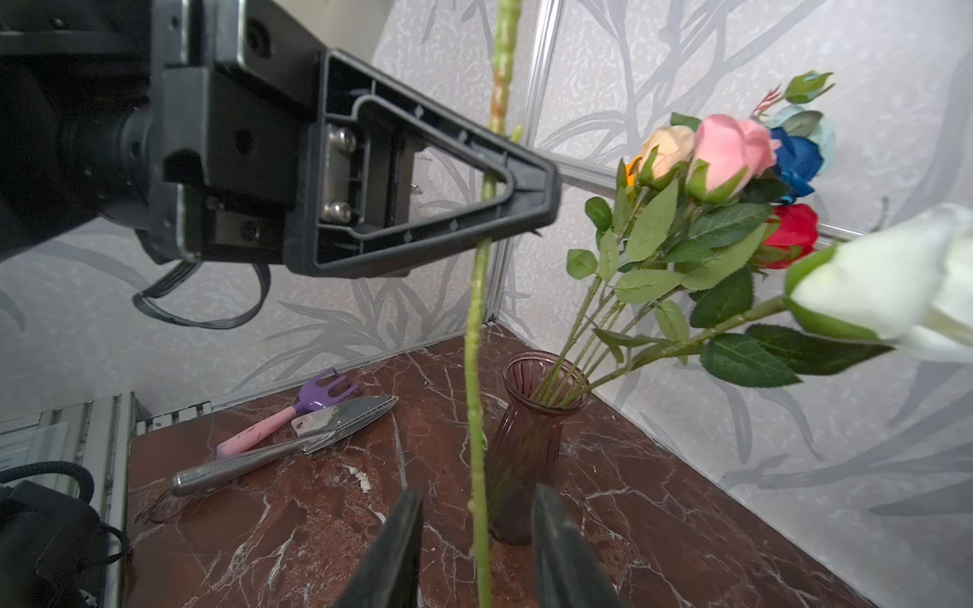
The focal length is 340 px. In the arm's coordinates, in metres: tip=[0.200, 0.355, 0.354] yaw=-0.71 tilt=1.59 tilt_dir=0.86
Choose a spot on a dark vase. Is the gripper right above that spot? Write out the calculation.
Dark vase: pixel (525, 446)
Spot straight below the gripper: below the picture
Offset right in the picture ≈ 0.084 m
Offset up in the picture ≈ 0.213 m
Picture right, in the arm's axes = (cos(yaw), sin(yaw)) = (cos(-0.71), sin(-0.71)) = (0.758, -0.652)
Picture up, in the arm's axes = (-sin(yaw), cos(yaw)) = (0.652, 0.758)
Move = offset right × picture right + offset up × picture up = 0.084 × (0.758, -0.652) + 0.213 × (0.652, 0.758) = (0.203, 0.107) m
New position = tip + move = (0.200, 0.355) + (0.203, 0.107) = (0.403, 0.462) m
Length of the move = √(0.203² + 0.107²) = 0.229 m
Lined up (within 0.02 m)? 0.229 ≥ 0.02, so no
